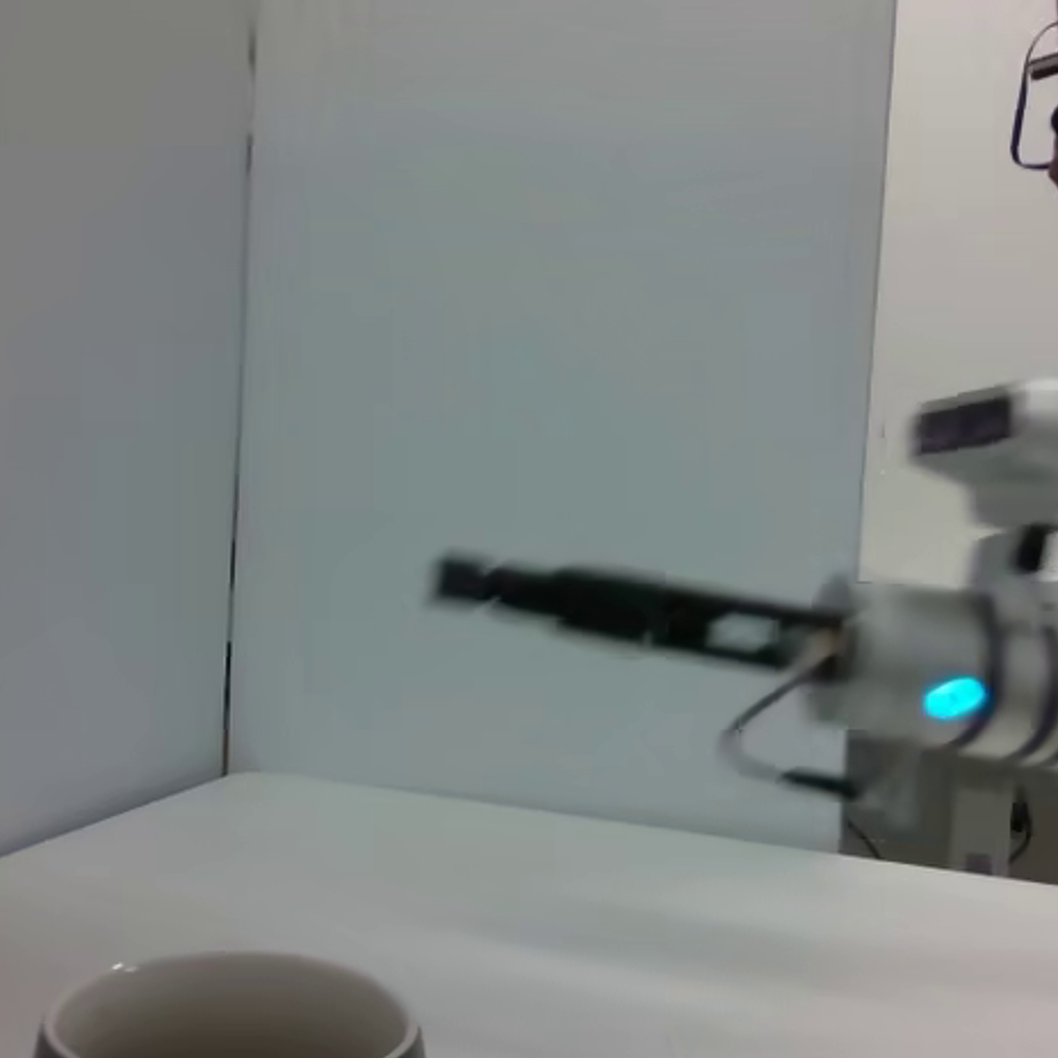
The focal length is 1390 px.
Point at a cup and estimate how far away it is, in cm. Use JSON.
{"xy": [254, 1024], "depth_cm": 32.6}
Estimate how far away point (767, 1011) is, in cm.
55.3
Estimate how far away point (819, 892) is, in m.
0.722
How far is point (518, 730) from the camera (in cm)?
89.1
